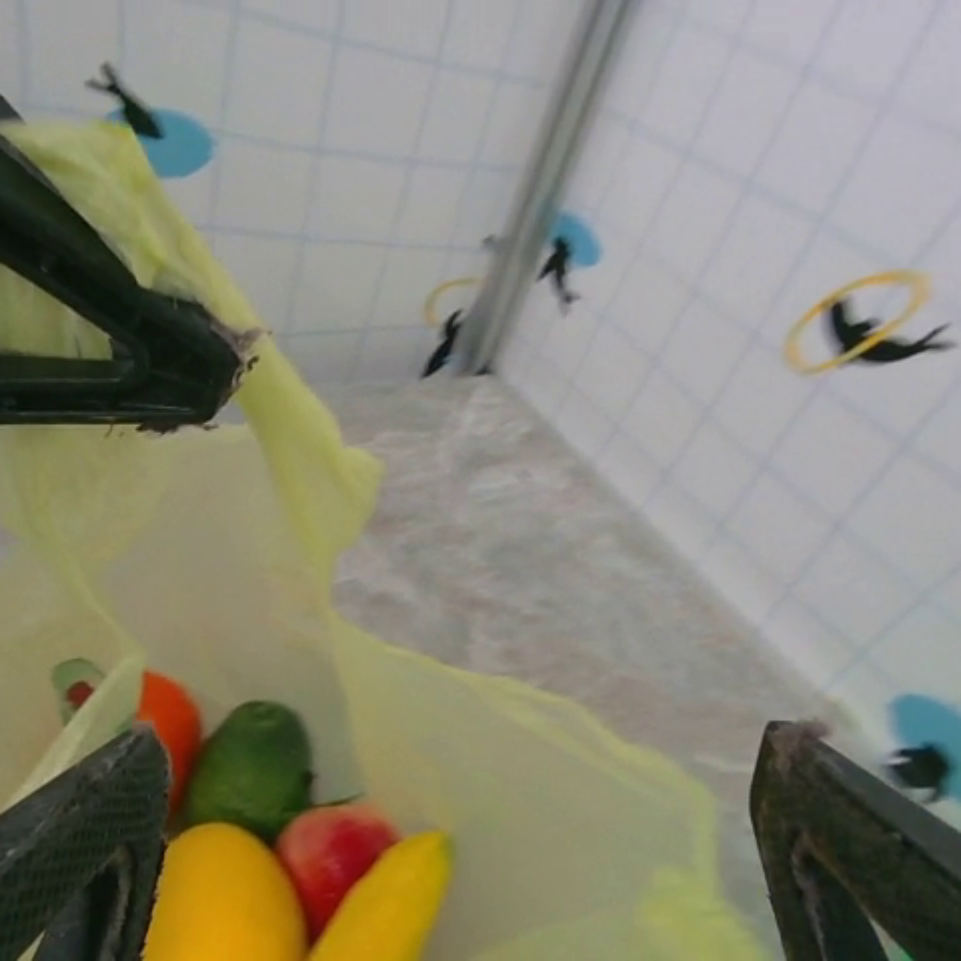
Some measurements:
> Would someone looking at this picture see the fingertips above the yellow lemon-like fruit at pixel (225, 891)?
yes
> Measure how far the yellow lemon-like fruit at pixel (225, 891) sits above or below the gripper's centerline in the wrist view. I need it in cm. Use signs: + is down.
19.3
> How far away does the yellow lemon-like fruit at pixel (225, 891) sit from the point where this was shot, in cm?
29.2
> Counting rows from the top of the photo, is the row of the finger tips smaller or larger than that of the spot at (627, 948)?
smaller
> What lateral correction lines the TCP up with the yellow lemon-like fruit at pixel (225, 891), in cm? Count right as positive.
-8.6
